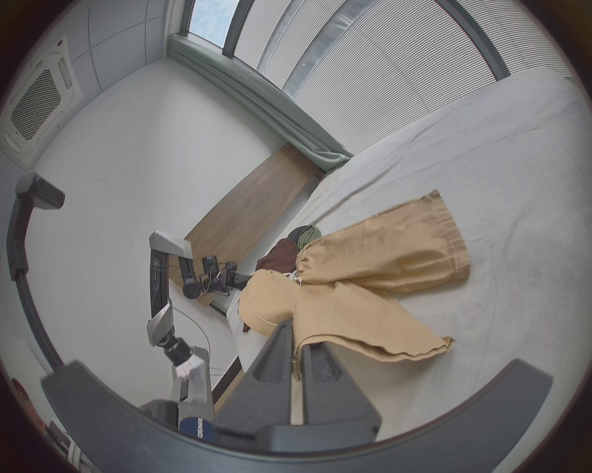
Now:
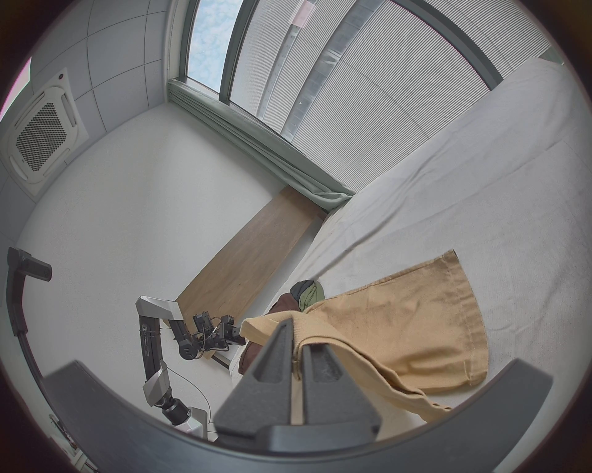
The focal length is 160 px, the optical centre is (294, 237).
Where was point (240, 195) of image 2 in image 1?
[240, 149]
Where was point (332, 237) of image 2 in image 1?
[329, 192]
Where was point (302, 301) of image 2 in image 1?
[301, 241]
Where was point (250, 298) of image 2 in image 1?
[248, 247]
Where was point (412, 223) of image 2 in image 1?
[404, 175]
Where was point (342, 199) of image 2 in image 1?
[340, 160]
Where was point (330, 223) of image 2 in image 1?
[328, 181]
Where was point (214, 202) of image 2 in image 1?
[213, 155]
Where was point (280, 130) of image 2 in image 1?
[281, 89]
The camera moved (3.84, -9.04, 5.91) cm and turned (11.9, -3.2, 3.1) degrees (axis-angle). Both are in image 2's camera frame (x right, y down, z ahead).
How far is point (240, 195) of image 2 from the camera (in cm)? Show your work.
Same point in image 1: (240, 149)
Lens distortion: too large to triangulate
Estimated depth: about 126.0 cm
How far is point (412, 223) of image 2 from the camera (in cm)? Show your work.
Same point in image 1: (404, 175)
Lens distortion: too large to triangulate
Estimated depth: about 39.2 cm
